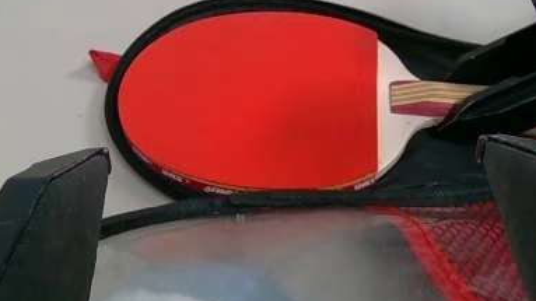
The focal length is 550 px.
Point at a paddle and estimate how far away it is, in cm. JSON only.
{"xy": [251, 102], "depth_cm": 29.8}
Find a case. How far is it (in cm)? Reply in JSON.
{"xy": [448, 59], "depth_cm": 32.5}
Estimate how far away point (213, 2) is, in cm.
36.1
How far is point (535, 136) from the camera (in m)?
0.26
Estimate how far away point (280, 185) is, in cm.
26.0
